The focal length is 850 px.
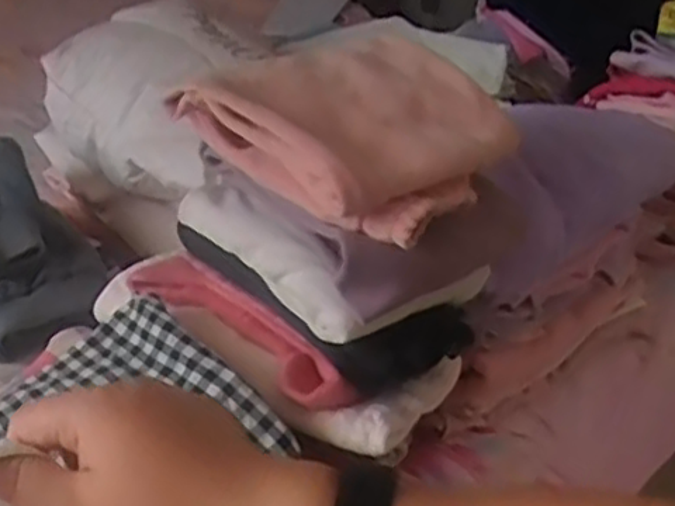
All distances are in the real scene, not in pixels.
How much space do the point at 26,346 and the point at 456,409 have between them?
1.327 feet

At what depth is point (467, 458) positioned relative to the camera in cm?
80.2

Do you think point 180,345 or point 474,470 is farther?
point 474,470

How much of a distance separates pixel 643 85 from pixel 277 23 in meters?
0.880

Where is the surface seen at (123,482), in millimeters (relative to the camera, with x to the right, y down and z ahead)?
(-82, 88, 324)

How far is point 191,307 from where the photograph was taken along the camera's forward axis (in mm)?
706

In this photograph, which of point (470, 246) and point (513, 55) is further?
point (513, 55)

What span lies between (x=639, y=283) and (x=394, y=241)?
1.810ft

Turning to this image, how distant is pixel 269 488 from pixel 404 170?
300 millimetres

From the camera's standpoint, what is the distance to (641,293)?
1.008 meters

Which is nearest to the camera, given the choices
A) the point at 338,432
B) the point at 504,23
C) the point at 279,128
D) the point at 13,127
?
the point at 279,128

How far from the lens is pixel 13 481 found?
0.333 meters

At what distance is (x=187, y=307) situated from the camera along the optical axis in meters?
0.708

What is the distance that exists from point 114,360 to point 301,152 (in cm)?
22.9

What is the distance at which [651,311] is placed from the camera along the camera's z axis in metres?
0.992

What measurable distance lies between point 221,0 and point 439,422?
130.0cm

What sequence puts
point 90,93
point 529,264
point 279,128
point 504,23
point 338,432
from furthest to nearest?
point 504,23
point 90,93
point 529,264
point 338,432
point 279,128

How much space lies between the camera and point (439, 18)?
7.551ft

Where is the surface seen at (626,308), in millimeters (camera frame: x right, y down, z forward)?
(334, 64, 980)

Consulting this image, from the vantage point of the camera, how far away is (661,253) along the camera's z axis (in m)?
1.065

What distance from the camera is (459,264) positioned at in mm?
654

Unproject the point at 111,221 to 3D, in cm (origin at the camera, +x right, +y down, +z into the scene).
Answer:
(-26.6, -3.7, 99.9)

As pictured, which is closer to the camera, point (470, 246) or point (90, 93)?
point (470, 246)
